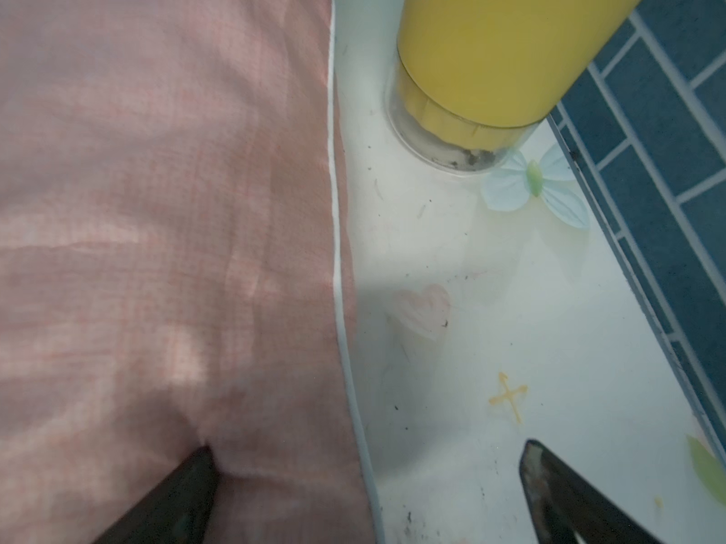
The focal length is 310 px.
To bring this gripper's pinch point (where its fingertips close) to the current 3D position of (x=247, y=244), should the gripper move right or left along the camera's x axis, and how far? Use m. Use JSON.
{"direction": "left", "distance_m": 0.039}

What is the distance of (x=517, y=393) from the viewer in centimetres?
18.3

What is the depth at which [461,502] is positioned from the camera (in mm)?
155

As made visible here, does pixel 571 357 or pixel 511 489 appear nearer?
pixel 511 489

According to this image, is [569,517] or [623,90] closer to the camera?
[569,517]

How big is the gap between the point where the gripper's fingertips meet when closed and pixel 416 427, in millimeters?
82

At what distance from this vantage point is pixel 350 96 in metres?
0.246

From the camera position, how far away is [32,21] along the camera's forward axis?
0.110 meters

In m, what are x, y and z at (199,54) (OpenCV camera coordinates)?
(-0.063, -0.079, 0.118)

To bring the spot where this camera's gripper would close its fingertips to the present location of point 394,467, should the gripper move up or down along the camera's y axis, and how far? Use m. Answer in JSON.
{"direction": "down", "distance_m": 0.041}

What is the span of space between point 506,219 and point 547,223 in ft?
0.111

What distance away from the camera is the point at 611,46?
27.6 cm

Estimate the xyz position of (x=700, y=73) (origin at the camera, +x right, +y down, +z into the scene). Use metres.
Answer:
(0.239, -0.131, 0.224)

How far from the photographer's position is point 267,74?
13.2 cm

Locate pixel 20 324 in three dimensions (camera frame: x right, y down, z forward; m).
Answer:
(-0.084, 0.012, 0.073)

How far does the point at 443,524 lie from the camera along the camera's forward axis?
5.89 inches

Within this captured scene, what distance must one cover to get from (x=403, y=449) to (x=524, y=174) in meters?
0.211

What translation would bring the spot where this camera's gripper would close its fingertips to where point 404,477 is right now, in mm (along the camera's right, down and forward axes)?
(23, 46, 60)

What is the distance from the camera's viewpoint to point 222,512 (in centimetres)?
8.5

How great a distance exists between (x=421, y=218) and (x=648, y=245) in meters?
0.217

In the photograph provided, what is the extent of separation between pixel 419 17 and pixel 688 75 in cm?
21.7

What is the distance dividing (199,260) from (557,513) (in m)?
0.117

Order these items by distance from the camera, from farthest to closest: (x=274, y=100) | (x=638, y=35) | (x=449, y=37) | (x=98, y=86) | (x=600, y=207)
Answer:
1. (x=600, y=207)
2. (x=638, y=35)
3. (x=449, y=37)
4. (x=274, y=100)
5. (x=98, y=86)

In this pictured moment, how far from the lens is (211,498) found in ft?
0.291

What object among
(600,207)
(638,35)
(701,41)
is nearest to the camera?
(701,41)

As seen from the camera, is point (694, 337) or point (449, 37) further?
point (694, 337)

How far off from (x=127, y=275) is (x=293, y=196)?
0.066 metres
